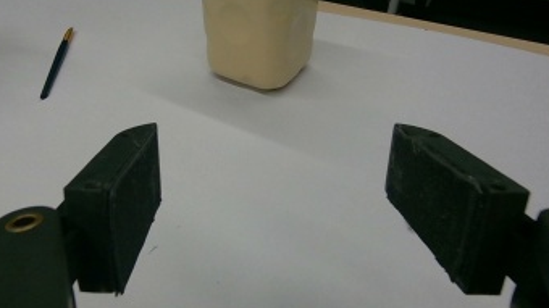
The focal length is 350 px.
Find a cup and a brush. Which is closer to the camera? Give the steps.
Cup: pixel (260, 12), depth: about 26.4 cm
Brush: pixel (55, 63), depth: about 35.7 cm
Compare the depths: 26.4 < 35.7
Closer to the camera: cup
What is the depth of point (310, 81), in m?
0.332
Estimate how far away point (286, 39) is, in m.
0.283
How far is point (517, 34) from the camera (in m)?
0.917
